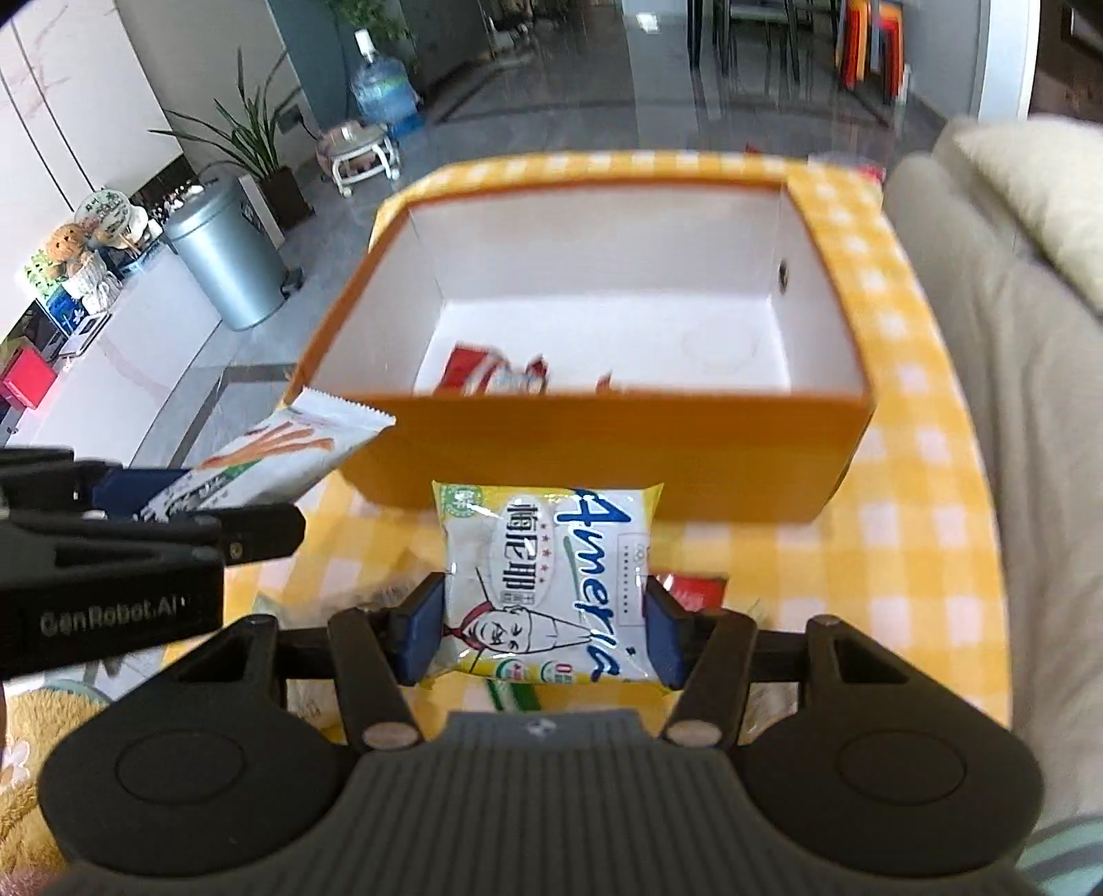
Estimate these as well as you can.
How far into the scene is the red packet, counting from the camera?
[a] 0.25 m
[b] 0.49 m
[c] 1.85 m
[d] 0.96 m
[a] 0.25 m
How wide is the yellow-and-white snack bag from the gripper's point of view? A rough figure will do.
0.05 m.
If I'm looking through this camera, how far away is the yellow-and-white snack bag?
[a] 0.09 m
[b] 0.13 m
[b] 0.13 m
